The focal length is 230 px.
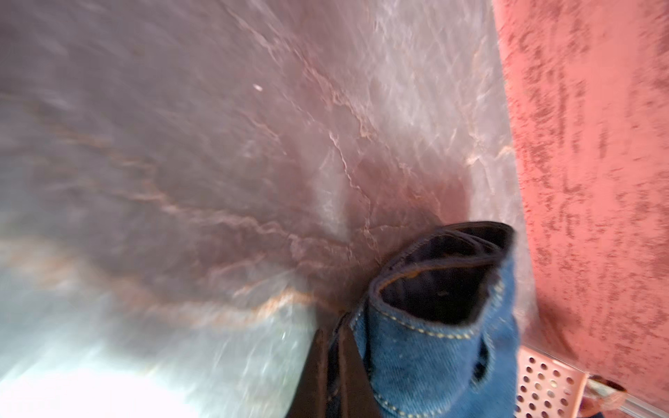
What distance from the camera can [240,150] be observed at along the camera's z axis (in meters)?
0.095

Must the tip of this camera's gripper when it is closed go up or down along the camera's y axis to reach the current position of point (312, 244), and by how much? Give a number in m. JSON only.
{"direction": "up", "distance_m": 0.033}

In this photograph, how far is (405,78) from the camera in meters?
0.146

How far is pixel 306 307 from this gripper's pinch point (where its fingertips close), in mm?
34

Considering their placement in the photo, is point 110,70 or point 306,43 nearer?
point 110,70

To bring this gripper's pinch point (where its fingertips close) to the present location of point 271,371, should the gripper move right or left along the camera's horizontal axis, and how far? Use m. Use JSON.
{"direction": "left", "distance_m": 0.030}

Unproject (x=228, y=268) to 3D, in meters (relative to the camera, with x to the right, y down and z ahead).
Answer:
(-0.044, 0.024, 0.099)

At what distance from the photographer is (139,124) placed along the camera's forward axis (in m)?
0.075

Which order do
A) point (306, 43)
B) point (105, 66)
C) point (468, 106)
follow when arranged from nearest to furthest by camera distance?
1. point (105, 66)
2. point (306, 43)
3. point (468, 106)

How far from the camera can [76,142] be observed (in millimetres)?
68

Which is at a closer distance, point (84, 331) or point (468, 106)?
point (84, 331)

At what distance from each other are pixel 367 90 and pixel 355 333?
116 millimetres

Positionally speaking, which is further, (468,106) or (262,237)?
(468,106)

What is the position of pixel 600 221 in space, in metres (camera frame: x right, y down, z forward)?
(0.340, 0.017, 0.296)

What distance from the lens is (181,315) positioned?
9.1 centimetres

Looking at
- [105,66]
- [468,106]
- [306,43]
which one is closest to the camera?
[105,66]

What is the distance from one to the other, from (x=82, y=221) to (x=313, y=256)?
0.087 metres

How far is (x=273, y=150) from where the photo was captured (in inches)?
4.06

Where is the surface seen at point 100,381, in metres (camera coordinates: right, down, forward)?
(-0.078, 0.055, 0.079)

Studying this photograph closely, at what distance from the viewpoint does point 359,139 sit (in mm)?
131

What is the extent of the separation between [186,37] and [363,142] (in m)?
0.088

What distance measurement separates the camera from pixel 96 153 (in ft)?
0.232

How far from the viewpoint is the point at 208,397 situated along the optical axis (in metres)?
0.102

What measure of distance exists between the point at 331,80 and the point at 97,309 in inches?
4.86

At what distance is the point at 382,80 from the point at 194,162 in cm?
10.7

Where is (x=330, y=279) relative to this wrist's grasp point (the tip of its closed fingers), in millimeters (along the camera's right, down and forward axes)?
(0, -12, 40)

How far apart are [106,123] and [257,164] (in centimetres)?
4.7
